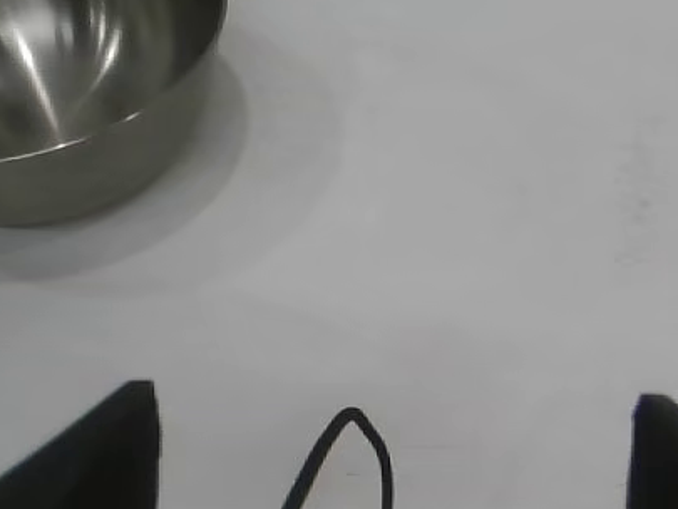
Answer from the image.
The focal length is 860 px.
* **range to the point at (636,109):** 19.5 inches
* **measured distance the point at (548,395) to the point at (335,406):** 3.6 inches
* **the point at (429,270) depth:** 16.4 inches
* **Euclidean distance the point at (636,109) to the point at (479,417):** 9.2 inches
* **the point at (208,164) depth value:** 18.5 inches
